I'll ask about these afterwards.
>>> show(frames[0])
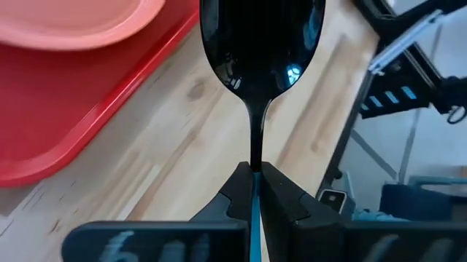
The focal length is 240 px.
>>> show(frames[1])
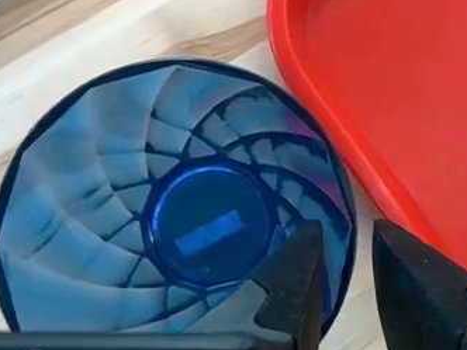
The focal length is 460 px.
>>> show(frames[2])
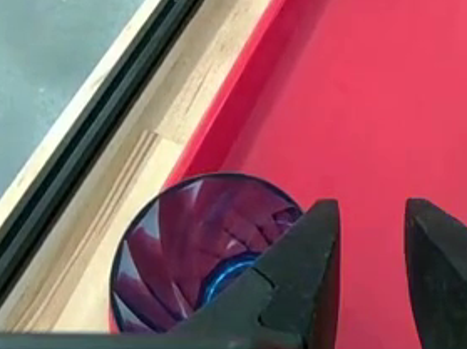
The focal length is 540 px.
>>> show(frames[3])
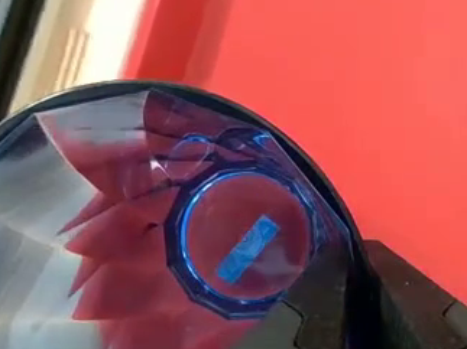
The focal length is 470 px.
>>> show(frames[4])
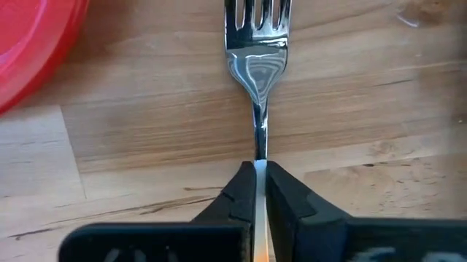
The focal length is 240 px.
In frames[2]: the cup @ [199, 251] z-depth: 26.9 centimeters
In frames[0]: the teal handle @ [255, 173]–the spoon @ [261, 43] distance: 5.0 centimeters
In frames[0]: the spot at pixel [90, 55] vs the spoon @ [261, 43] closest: the spoon @ [261, 43]
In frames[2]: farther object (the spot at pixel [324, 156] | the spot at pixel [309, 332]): the spot at pixel [324, 156]
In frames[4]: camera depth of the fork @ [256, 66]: 9.5 centimeters
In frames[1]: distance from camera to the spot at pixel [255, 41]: 23.7 centimeters
